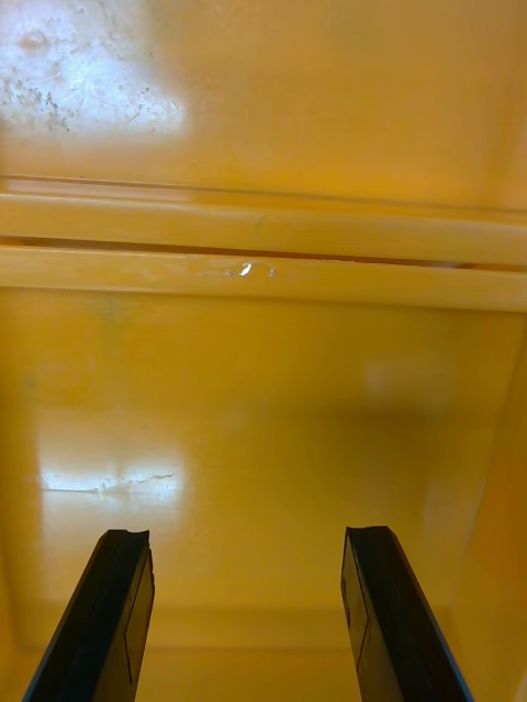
What distance is the point at (223, 559) from the camera at, in centimetres?

~28.0 centimeters

The point at (83, 86) — depth, in centimetres?

~19.1 centimeters

How much depth separates the point at (99, 54) from the point at (475, 430), in centimetres?

~6.5 centimeters

i need the depth for the point at (304, 134)
In centimetres, please.

~19.9 centimeters

Estimate the real-world distance between the point at (304, 134) and the point at (99, 54). In centimetres, please.

~9.7 centimeters

